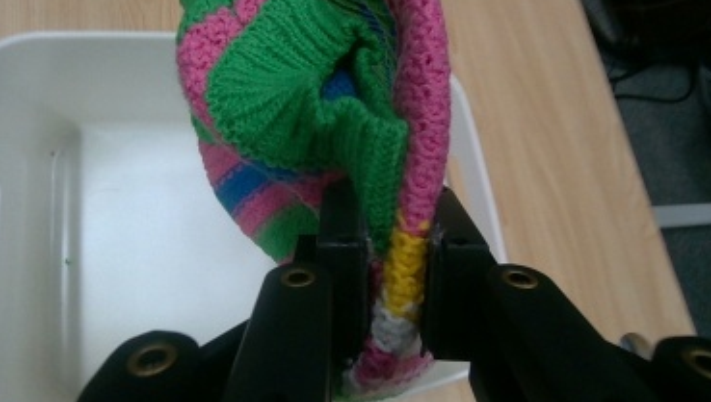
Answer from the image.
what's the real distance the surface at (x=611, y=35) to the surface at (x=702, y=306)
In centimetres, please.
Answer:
95.1
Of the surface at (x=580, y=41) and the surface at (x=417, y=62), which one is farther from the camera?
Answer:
surface at (x=580, y=41)
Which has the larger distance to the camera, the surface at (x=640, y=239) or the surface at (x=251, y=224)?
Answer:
surface at (x=640, y=239)
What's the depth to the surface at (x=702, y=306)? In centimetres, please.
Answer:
130.3
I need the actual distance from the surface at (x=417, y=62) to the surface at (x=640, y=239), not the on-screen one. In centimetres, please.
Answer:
46.6
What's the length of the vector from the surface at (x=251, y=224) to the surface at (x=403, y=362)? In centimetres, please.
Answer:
7.0
